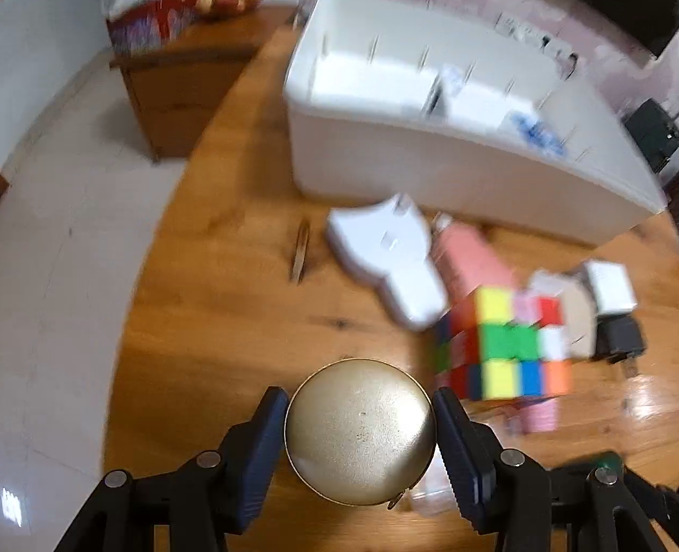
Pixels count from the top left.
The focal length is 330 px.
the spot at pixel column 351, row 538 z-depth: 13.6 centimeters
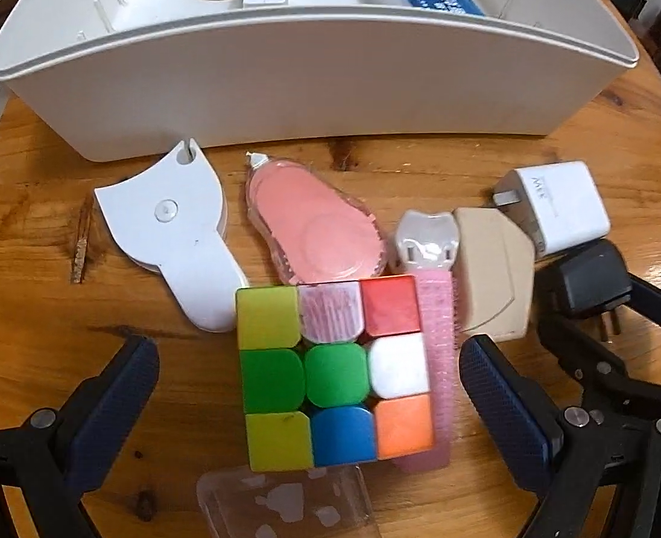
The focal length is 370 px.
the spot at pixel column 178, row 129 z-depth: 14.7 centimeters
